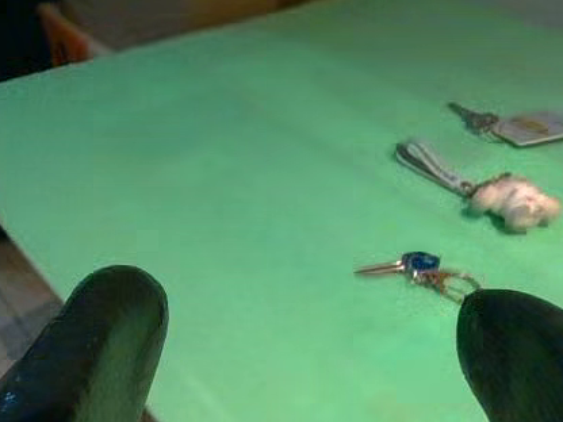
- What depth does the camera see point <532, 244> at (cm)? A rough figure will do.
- 33 cm
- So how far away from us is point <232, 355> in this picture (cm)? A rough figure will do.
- 25 cm
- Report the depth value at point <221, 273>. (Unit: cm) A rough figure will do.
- 30 cm
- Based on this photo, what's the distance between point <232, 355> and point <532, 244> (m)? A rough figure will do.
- 0.20 m
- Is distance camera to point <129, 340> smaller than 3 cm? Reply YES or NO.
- NO
